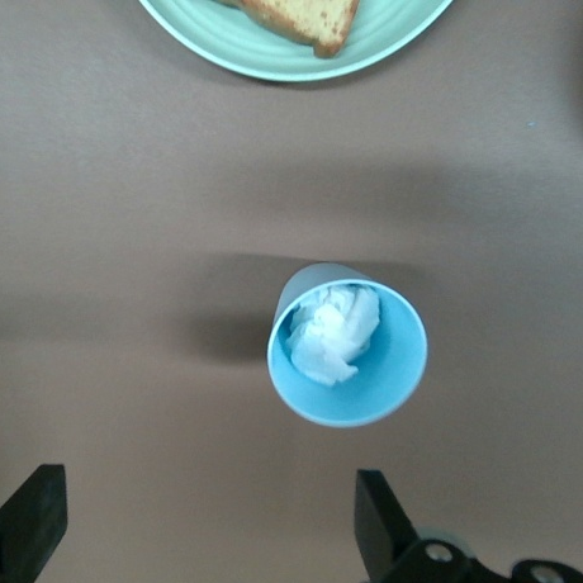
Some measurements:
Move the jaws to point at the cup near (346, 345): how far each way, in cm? Right 6.9 centimeters / up 3.2 centimeters
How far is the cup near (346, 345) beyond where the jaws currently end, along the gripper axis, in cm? 11.7 centimeters
